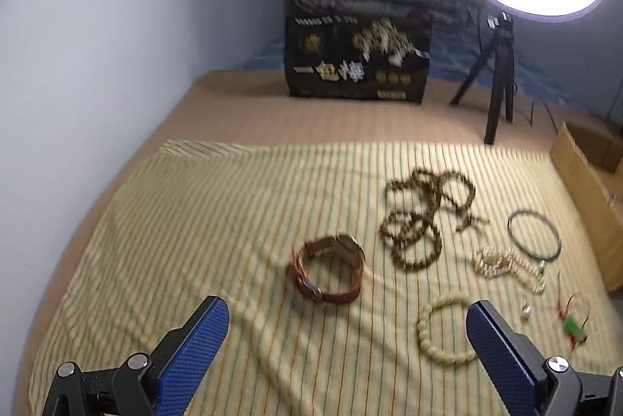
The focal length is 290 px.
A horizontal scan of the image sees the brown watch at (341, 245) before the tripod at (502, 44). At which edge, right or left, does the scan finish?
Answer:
Right.
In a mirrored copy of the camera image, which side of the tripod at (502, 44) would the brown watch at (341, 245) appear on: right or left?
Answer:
Right.
